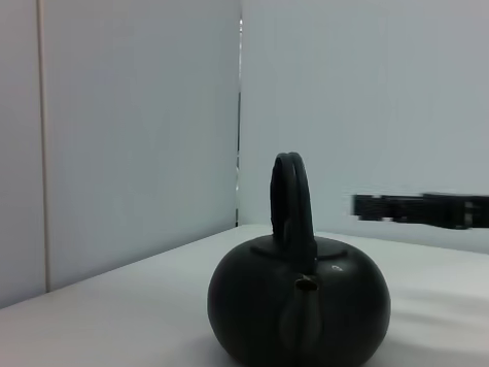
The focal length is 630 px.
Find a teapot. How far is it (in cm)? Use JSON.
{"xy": [300, 308], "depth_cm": 40.4}
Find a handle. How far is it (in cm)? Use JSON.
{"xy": [292, 201], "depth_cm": 41.2}
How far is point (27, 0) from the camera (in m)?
0.583
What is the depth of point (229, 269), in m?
0.449
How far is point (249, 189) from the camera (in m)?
0.976
